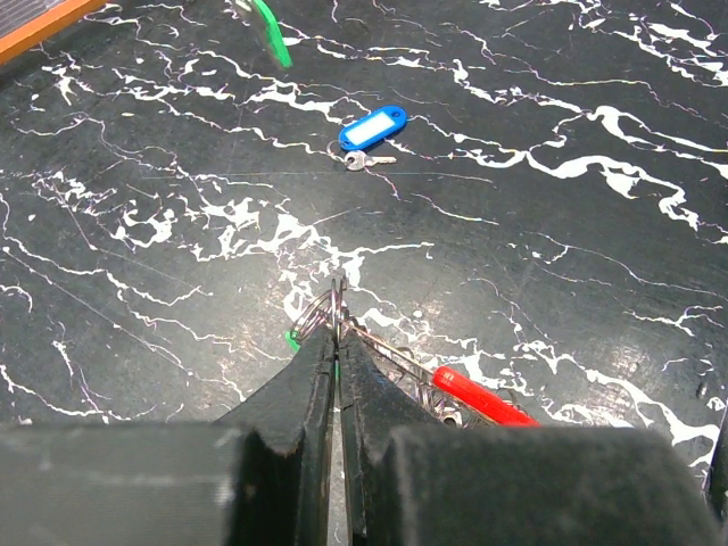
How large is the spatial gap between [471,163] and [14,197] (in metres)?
0.318

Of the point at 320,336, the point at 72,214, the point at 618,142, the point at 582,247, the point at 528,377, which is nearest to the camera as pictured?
the point at 320,336

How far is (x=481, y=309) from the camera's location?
26.2cm

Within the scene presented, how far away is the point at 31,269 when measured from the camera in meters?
0.308

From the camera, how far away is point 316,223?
298 mm

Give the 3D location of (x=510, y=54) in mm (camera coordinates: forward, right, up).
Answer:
(343, 101, 151)

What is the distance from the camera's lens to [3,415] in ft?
0.866

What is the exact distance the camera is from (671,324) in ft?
0.812

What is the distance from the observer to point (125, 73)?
385 millimetres

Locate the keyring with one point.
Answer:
(338, 304)

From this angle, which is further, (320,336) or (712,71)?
(712,71)

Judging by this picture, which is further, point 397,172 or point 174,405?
point 397,172

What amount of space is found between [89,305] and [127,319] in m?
0.030

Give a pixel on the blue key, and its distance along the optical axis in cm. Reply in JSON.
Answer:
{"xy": [371, 126], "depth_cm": 32.1}

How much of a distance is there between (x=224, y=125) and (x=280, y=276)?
132 mm

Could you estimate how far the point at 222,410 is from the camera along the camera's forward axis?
252 millimetres

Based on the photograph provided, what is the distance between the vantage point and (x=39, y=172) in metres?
0.347

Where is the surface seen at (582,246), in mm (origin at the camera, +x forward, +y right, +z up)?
(272, 119, 15)

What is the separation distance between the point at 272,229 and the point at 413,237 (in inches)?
3.38
